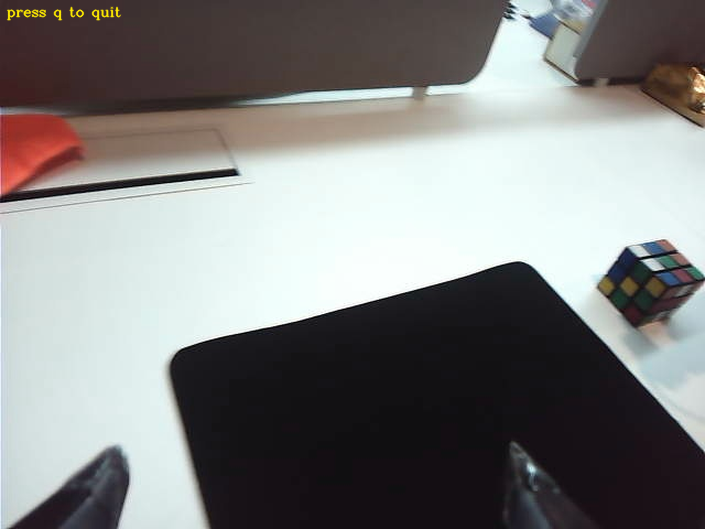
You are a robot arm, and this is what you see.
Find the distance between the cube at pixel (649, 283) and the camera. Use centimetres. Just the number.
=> 46.8
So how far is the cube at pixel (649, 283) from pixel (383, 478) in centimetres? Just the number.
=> 31.2
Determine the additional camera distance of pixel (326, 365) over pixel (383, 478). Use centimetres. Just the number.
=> 5.4
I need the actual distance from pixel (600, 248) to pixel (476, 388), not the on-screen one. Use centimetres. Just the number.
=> 27.7
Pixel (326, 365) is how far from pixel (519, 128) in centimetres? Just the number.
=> 52.9
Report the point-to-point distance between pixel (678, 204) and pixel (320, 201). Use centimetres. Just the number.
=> 49.3
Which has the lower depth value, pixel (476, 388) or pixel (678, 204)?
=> pixel (476, 388)
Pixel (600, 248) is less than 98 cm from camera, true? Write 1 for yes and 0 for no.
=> 1
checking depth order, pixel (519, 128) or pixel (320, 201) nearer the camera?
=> pixel (320, 201)
